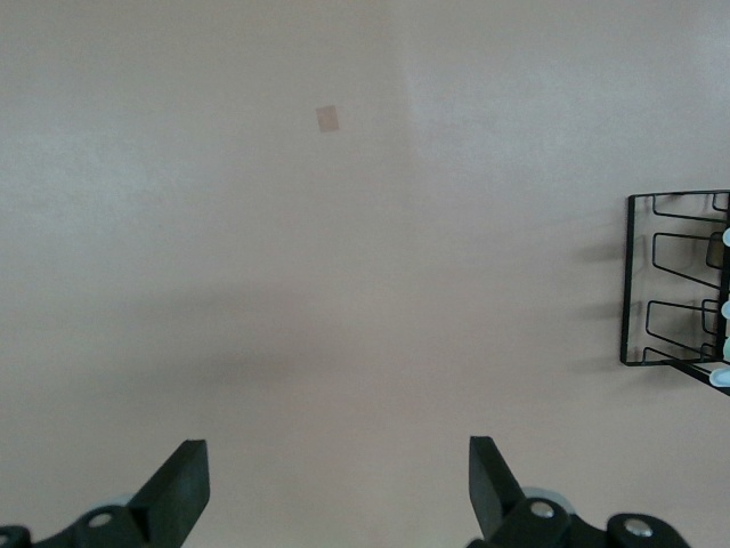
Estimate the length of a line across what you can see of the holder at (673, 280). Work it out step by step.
Physical span ≈ 22.8 cm
Edges: (672, 364), (680, 192)
Apparent span = sqrt((680 - 672)^2 + (364 - 192)^2) = 172 px
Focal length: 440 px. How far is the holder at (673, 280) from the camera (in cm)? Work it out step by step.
Distance = focal length * physical span / apparent span = 440 * 22.8 / 172 = 58.3 cm
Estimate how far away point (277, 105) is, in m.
0.537
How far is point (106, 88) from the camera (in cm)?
53.3
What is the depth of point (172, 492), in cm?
12.4
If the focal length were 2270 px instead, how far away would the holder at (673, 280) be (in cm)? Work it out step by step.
Distance = focal length * physical span / apparent span = 2270 * 22.8 / 172 = 300.9 cm
